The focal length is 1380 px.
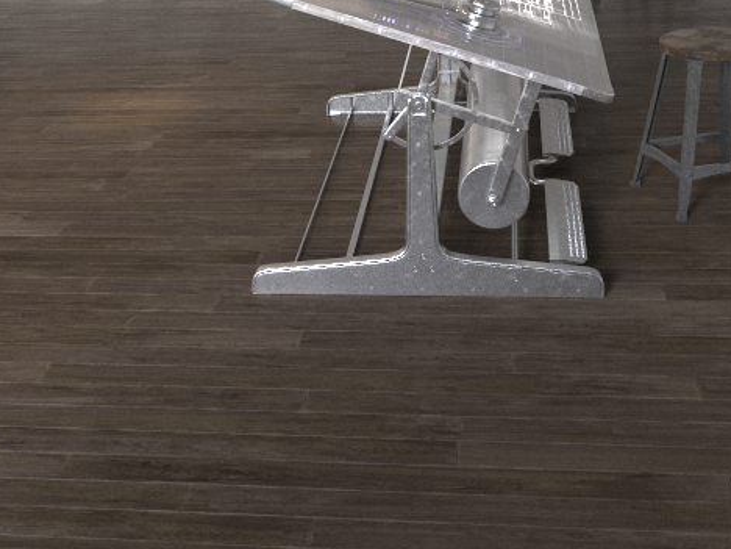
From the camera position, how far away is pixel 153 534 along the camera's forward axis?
2.88 m

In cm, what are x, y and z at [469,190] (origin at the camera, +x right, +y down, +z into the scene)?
(29, -24, 388)

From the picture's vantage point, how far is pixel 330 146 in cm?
517

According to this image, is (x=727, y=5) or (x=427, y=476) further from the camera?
(x=727, y=5)

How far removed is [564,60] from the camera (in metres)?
3.66

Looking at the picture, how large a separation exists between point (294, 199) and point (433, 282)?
0.92 metres

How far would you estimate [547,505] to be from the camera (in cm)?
295

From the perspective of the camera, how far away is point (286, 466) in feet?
10.2

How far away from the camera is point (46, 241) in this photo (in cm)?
440

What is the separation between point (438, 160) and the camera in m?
4.55

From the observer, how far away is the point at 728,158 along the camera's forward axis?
4.71m

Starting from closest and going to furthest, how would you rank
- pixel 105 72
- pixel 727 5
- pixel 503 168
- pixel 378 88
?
pixel 503 168
pixel 378 88
pixel 105 72
pixel 727 5

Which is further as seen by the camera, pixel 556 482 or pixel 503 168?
pixel 503 168

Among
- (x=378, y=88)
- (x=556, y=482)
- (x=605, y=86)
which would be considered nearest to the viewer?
(x=556, y=482)

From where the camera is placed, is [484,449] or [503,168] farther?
[503,168]

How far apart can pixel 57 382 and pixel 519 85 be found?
6.41 feet

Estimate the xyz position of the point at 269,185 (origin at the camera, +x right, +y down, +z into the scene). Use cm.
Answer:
(-33, -31, 480)

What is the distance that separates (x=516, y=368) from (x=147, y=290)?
115cm

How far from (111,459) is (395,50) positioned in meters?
3.66

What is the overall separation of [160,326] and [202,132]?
1.75m

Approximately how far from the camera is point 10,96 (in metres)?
6.01

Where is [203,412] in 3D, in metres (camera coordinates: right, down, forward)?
(-0.39, 0.33, 3.35)

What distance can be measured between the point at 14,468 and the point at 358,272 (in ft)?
3.87
